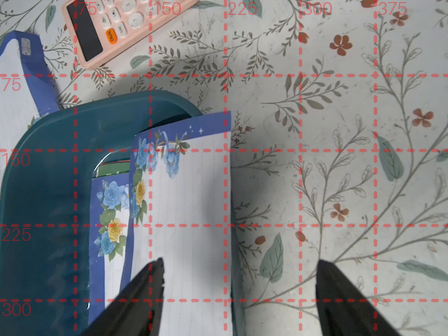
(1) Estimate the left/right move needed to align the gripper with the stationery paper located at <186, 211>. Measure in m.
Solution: My estimate is 0.036 metres to the left.
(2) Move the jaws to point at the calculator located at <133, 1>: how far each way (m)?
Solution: That's 0.111 metres to the left and 0.103 metres up.
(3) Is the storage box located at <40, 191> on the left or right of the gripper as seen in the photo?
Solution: Left, I think.
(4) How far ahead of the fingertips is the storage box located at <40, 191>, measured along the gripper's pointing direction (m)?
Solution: Around 0.084 metres forward.
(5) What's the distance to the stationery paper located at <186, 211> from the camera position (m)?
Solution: Around 0.143 metres.
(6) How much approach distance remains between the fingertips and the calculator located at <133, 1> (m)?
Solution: 0.203 metres from the fingertips.
